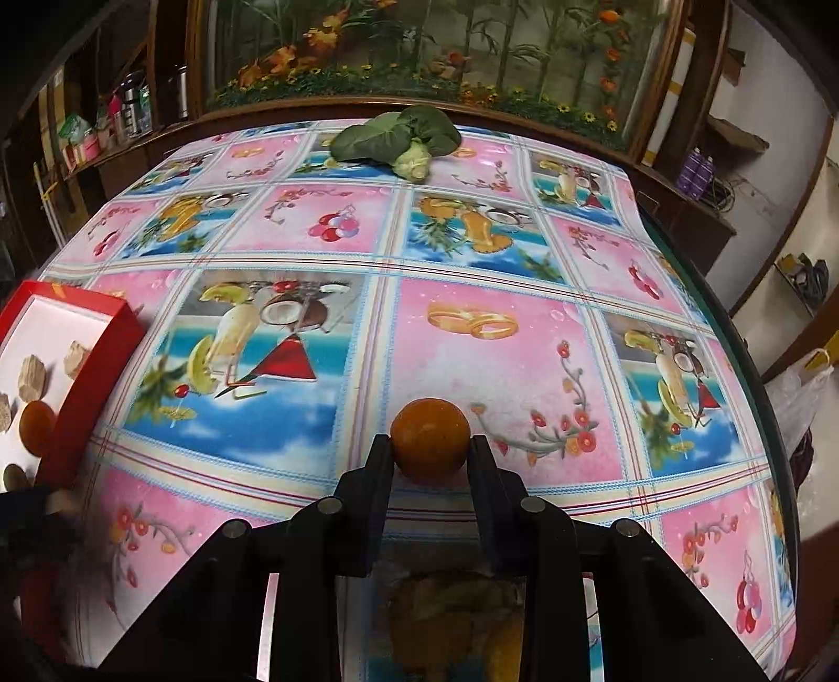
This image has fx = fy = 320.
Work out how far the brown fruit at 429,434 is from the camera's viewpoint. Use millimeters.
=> 113
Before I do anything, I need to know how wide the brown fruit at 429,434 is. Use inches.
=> 1.1
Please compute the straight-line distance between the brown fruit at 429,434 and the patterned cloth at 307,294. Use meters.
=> 0.119
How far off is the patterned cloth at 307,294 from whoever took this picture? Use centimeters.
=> 18.0
